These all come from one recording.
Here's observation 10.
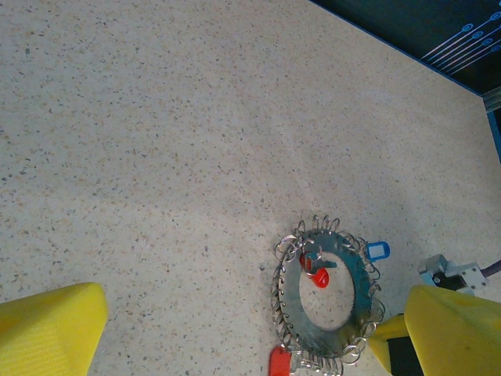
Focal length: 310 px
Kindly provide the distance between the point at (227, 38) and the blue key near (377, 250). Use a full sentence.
In the real scene, the point at (227, 38) and the blue key near (377, 250) are separated by 33.7 centimetres, point to point.
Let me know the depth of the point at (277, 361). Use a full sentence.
The scene depth at the point at (277, 361) is 29.3 centimetres.
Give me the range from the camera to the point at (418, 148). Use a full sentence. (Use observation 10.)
The distance from the camera to the point at (418, 148) is 53.2 centimetres.
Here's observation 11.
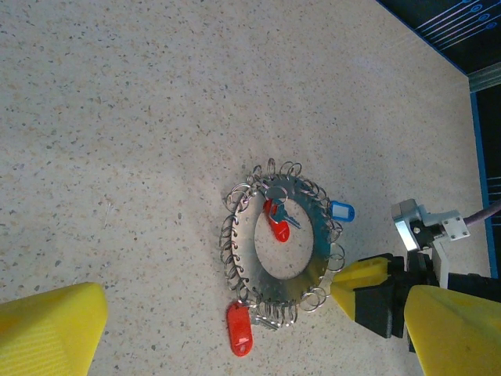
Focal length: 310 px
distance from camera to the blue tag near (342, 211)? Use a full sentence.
The estimated depth of the blue tag near (342, 211) from the camera is 37.9 centimetres.
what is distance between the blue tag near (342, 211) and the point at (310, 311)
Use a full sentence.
From the blue tag near (342, 211) to the point at (310, 311) it is 12.6 centimetres.
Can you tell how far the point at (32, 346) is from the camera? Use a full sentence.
From the lens, the point at (32, 346) is about 6.5 centimetres away.
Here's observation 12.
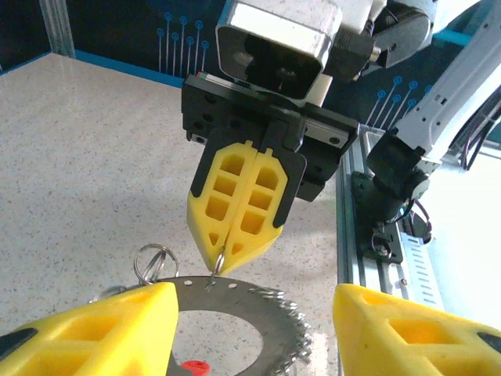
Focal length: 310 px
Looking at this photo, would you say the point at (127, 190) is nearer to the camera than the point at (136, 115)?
Yes
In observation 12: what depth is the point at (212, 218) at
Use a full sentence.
From where the picture was taken, the point at (212, 218) is about 15.5 centimetres away.
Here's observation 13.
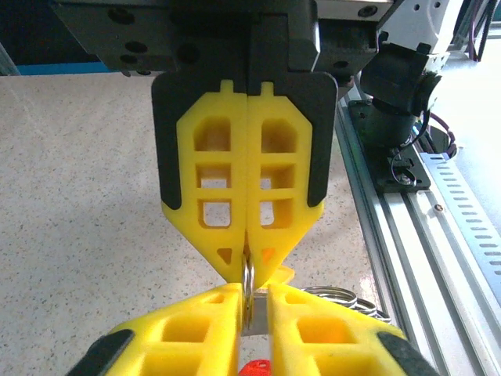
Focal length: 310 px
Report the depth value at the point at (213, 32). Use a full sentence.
From the viewpoint of this photo, the point at (213, 32) is 8.5 centimetres away.
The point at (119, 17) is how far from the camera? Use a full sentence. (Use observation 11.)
In camera coordinates, the point at (119, 17) has a depth of 25.8 centimetres.
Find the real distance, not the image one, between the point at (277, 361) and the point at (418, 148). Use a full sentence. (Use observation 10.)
The point at (277, 361) and the point at (418, 148) are 43.1 centimetres apart.
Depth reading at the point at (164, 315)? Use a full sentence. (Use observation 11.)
The point at (164, 315) sits 24.5 centimetres from the camera.
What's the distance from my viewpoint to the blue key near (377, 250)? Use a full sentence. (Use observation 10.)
The camera sees the blue key near (377, 250) at a depth of 40.3 centimetres.
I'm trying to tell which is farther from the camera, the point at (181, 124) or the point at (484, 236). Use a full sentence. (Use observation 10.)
Between the point at (484, 236) and the point at (181, 124), the one that lies farther from the camera is the point at (484, 236).
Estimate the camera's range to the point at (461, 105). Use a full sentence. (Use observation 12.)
The distance between the lens and the point at (461, 105) is 36.9 centimetres.
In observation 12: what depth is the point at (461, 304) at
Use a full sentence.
From the lens, the point at (461, 304) is about 42.4 centimetres away.
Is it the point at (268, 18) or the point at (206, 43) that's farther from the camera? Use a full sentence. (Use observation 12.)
Between the point at (268, 18) and the point at (206, 43), the one lying at greater depth is the point at (206, 43).
